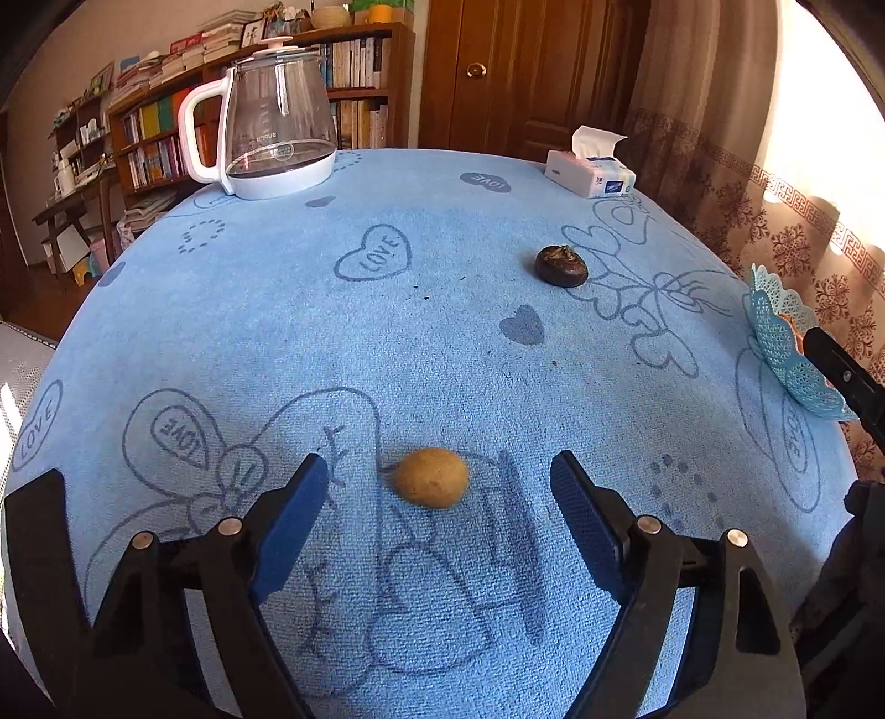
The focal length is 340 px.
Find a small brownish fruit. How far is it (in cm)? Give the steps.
Location: (431, 478)
Endpoints: (398, 466), (466, 488)
Size in the image = sqrt((466 - 398)**2 + (488 - 466)**2) = 71 px
Real size ~ 2.8 cm
Distance = focal length * real size / size in the image = 340 * 2.8 / 71 = 13.4 cm
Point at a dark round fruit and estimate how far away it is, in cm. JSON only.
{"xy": [560, 265], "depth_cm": 23.9}
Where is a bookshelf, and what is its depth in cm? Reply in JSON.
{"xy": [394, 93], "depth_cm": 89.9}
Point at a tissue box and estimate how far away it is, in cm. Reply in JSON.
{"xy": [588, 178], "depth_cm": 39.2}
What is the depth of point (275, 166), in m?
0.307
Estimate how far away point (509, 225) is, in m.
0.308
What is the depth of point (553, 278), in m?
0.245
